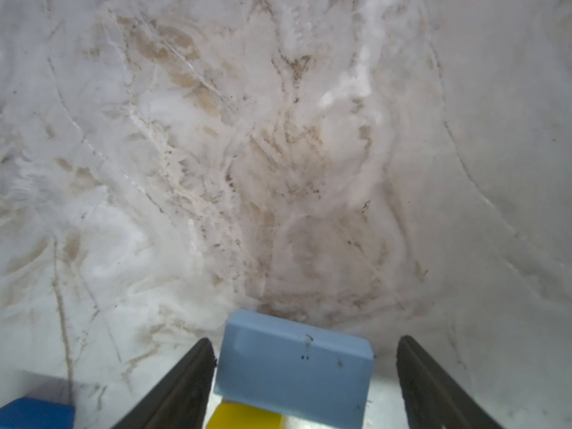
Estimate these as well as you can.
**Question:** From the wrist camera view, is the small yellow wooden cube at (243, 415) on the gripper's left side?
**Answer:** Yes.

**Question:** which direction should the robot hand go, and how much, to face the light blue wooden bar at (294, 367) straight on
**Answer:** 0.4 centimeters to the left, then 0.9 centimeters down.

